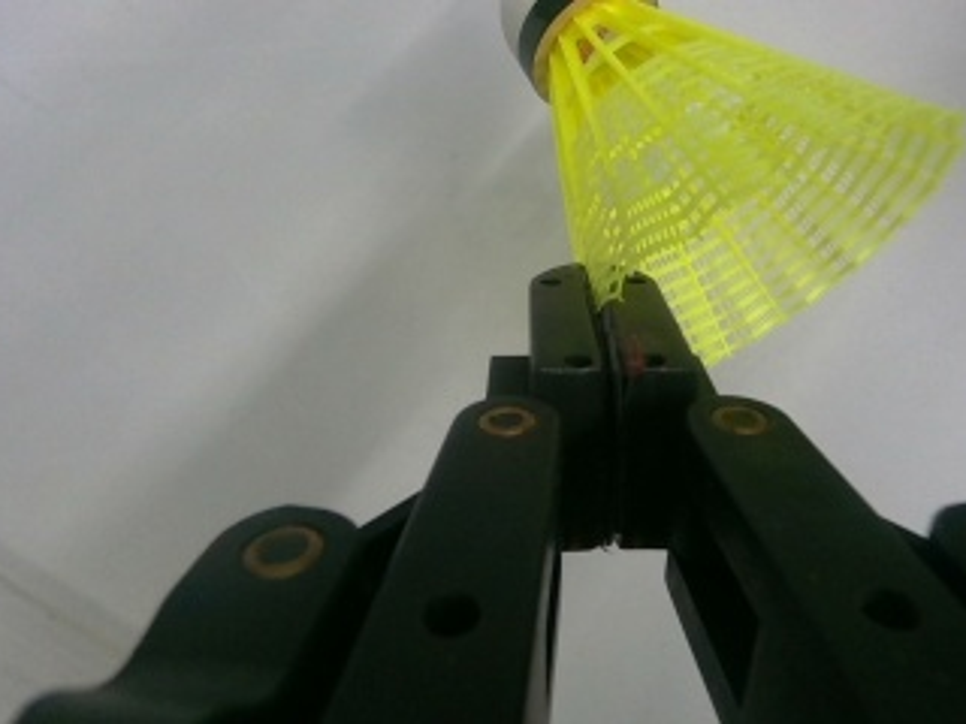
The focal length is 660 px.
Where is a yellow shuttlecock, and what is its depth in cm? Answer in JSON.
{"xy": [729, 182], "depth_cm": 10.4}
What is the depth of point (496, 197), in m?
0.162
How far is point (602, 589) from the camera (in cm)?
16.5
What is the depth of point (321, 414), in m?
0.150
